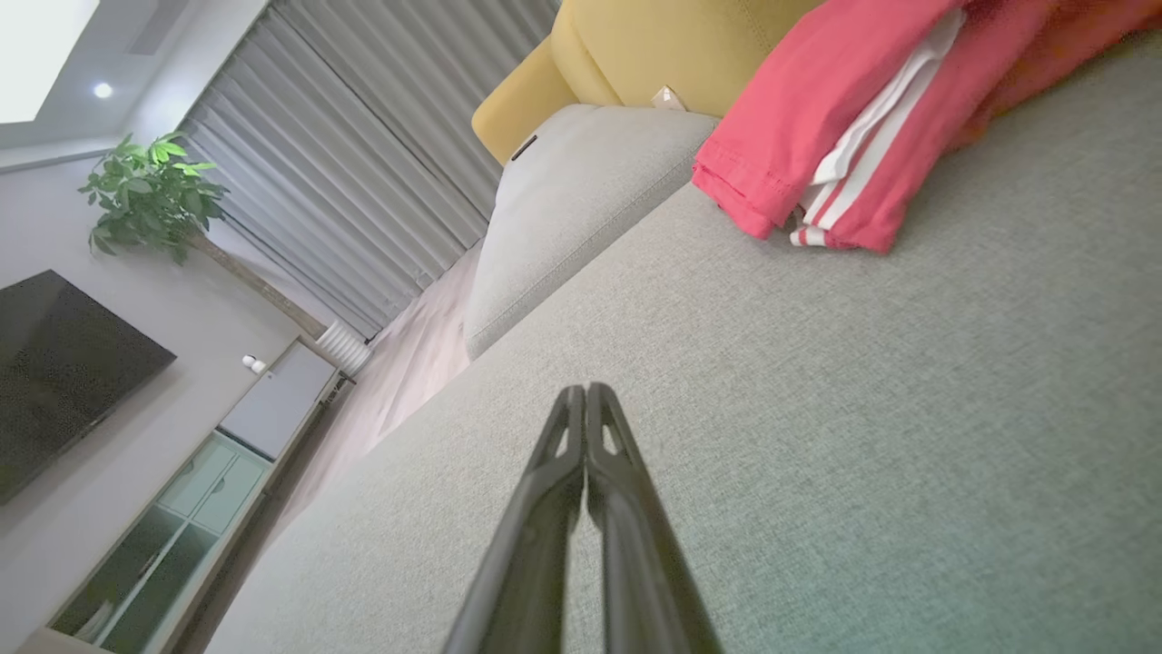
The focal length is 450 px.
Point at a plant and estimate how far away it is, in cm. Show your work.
Pixel: (150, 192)
Opposite edges: (105, 252), (189, 158)
Apparent size = sqrt((189 - 105)^2 + (252 - 158)^2) = 126 px
True size ≈ 77.0 cm
Depth = focal length * true size / apparent size = 450 * 77.0 / 126 = 275.0 cm
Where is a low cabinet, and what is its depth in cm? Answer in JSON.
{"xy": [201, 491], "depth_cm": 194.0}
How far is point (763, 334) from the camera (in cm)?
21.4
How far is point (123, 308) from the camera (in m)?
2.43
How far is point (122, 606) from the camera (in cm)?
154.6
